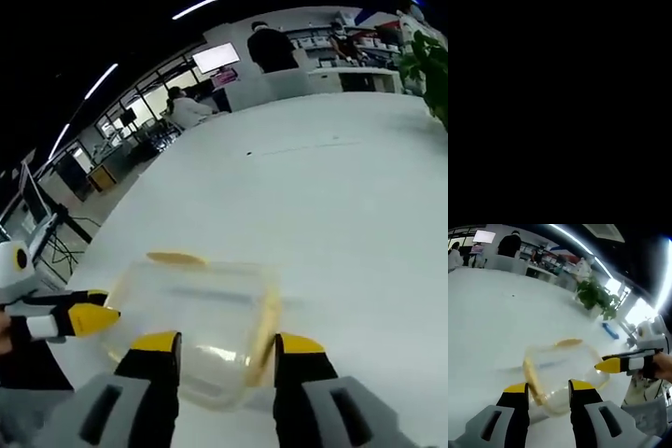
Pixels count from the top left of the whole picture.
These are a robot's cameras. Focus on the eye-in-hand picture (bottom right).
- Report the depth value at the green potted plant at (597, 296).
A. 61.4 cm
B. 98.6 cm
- A.
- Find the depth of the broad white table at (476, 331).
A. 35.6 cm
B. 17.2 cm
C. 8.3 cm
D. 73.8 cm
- B.
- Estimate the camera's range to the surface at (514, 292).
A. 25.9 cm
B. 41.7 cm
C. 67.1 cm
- B.
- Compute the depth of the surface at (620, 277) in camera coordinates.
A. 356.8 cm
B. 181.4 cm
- A.
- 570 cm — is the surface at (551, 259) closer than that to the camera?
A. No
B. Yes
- B.
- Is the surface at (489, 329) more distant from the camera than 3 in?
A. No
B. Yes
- B.
